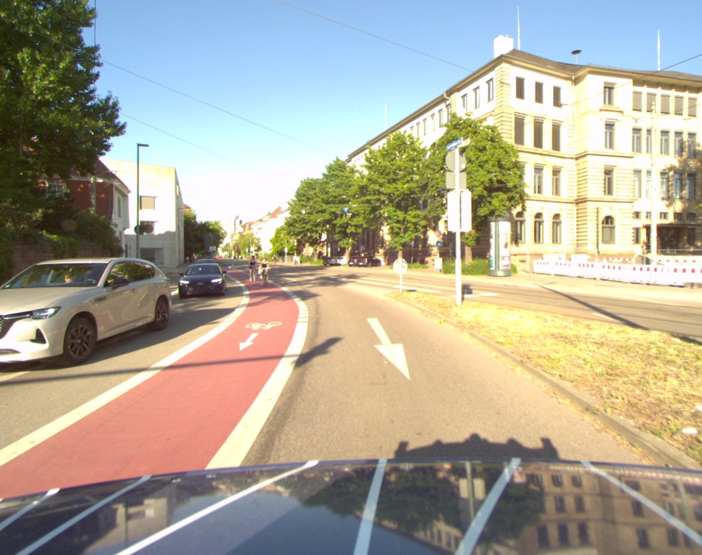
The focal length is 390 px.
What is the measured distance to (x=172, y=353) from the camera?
7.63 metres

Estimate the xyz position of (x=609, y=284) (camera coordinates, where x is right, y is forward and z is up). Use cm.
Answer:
(1509, 2170, -41)

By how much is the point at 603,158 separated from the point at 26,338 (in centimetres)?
4349

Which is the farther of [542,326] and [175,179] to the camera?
[175,179]

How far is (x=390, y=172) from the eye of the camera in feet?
129

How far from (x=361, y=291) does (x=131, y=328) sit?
36.6ft

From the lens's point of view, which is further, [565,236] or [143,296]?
[565,236]

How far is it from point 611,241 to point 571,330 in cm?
3669

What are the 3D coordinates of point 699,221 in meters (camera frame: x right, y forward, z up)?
(37.21, 38.62, 5.94)

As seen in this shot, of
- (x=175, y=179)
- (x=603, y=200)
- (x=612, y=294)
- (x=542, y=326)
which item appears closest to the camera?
(x=542, y=326)

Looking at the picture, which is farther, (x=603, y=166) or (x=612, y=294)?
(x=603, y=166)

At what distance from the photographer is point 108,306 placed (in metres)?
7.35

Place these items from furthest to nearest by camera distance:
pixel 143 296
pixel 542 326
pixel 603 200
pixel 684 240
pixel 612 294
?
1. pixel 684 240
2. pixel 603 200
3. pixel 612 294
4. pixel 143 296
5. pixel 542 326

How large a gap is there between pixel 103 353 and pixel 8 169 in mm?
16075

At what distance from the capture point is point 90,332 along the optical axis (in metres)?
6.85

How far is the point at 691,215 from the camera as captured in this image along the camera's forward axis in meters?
39.2

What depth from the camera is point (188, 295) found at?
16.6 meters

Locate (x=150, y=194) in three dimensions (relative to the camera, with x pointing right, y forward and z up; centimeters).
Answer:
(-2615, 5411, 1098)

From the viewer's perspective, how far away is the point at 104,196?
1290 inches

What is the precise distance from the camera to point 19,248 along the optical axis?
15.6 metres

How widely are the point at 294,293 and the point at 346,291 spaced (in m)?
2.43

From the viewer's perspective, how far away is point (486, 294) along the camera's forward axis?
16045 millimetres

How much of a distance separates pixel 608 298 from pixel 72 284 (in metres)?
16.5
